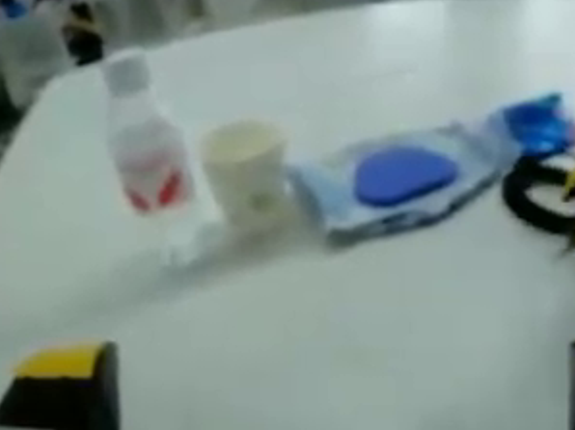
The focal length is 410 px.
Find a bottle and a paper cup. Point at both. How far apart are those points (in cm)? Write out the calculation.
Bottle: pixel (149, 149), depth ~ 26.5 cm
Paper cup: pixel (242, 153), depth ~ 30.8 cm
Offset in the image plane ~ 5.8 cm
Depth offset = 30.8 - 26.5 = 4.3 cm
Straight-line distance = sqrt(offset in the image plane**2 + depth offset**2) = sqrt(5.8**2 + 4.3**2) = 7.2 cm
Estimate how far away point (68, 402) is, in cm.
6.7
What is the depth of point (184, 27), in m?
1.97
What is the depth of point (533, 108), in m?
0.46
